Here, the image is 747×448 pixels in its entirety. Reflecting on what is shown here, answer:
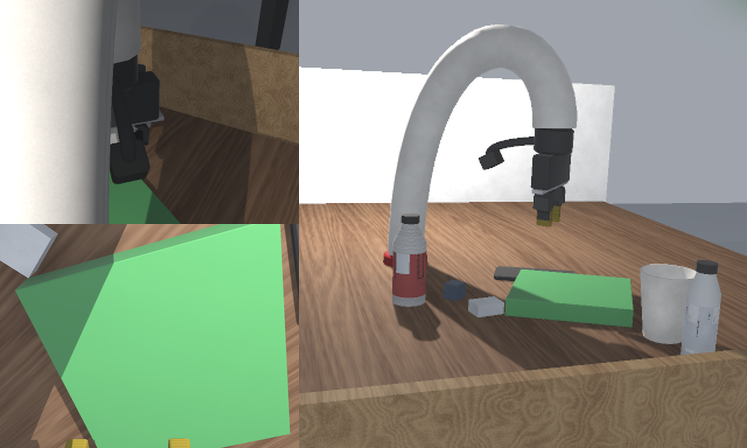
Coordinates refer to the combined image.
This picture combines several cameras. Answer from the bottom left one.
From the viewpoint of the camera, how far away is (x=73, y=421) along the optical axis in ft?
1.018

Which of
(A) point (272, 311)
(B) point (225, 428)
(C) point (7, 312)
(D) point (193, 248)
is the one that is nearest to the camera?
(D) point (193, 248)

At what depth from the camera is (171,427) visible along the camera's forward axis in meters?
0.277

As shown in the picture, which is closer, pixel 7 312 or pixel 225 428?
pixel 7 312

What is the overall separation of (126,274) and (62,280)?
0.045m

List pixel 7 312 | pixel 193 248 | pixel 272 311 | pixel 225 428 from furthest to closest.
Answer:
pixel 225 428, pixel 7 312, pixel 272 311, pixel 193 248

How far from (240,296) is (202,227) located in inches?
2.34

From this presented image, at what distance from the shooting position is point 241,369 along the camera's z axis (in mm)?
246

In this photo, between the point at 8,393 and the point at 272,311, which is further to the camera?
the point at 8,393

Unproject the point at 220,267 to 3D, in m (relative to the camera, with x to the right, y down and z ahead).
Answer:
(0.049, -0.048, 0.203)

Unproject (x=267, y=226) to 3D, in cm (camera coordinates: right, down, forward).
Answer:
(7.7, -7.2, 19.1)

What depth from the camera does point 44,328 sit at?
222 mm

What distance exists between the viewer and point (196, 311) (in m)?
0.219

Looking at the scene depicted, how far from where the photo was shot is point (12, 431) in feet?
1.034

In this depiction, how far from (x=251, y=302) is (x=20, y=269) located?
171 millimetres

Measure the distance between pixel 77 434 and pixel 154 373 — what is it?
136mm

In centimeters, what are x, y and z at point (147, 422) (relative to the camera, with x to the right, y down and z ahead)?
(-0.2, 8.2, 27.3)

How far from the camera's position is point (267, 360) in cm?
24.2

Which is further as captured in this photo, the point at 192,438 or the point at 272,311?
the point at 192,438

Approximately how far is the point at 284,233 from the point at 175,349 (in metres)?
0.122

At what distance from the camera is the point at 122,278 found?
0.673 feet

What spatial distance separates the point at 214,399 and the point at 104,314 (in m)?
0.125

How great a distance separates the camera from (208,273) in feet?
0.673
